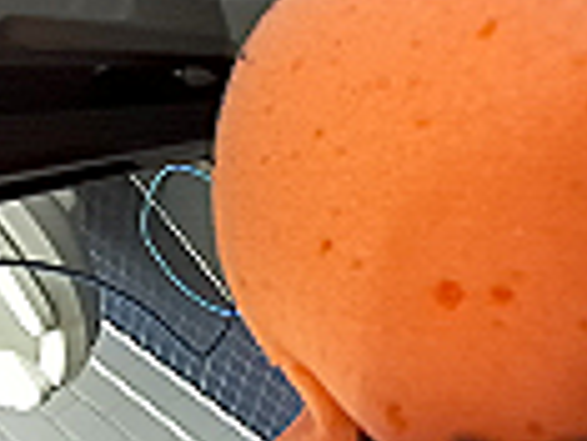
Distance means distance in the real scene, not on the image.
Q1. Measure the spot at (x=87, y=303) to the spot at (x=82, y=408), straight line.
A1. 0.626m.

Q2. Is the spot at (x=112, y=418) more than 3m from where the picture was taken? Answer yes or no.
A2. No.

Q3. Tell me how far it is between the spot at (x=168, y=57) and the spot at (x=22, y=353).
A3. 0.641m.

Q4. Which is farther from the spot the photo was taken from, the spot at (x=112, y=27) or the spot at (x=178, y=428)?
A4. The spot at (x=178, y=428).

Q5. Range to the spot at (x=22, y=353)?
A5. 0.692m.

